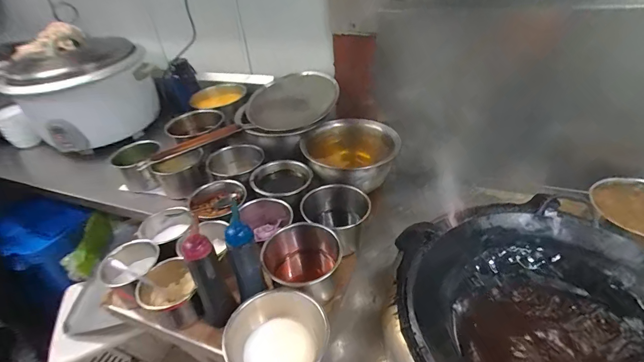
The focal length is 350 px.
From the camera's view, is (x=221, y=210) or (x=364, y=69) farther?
(x=364, y=69)

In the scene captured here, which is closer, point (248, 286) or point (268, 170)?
point (248, 286)

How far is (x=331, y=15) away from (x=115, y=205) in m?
0.842

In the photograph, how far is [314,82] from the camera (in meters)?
1.114

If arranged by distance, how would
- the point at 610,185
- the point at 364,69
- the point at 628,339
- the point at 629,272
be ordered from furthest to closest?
the point at 364,69 > the point at 610,185 > the point at 629,272 > the point at 628,339

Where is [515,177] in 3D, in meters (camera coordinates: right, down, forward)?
(0.599, -0.010, 1.085)

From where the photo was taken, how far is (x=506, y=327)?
585 mm

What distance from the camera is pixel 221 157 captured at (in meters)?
1.002

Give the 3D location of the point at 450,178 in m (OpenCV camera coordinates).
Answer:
(0.404, -0.007, 1.106)

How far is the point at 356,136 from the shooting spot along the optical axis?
1008 millimetres

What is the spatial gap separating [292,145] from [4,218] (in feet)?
3.867

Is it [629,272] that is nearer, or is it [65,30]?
[629,272]

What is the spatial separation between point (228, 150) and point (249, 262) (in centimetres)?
42.2

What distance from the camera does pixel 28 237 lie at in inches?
54.03

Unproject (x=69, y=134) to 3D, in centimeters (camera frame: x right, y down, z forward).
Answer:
(-78.9, -14.6, 109.6)

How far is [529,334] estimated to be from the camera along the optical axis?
575mm

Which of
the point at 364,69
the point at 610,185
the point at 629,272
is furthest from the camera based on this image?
the point at 364,69

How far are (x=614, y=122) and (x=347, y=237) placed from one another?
0.810 m

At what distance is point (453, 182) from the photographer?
3.606 ft

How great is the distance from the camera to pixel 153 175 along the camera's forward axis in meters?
1.000

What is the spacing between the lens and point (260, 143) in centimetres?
100.9

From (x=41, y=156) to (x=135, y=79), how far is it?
1.552 feet

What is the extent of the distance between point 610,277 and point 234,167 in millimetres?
885
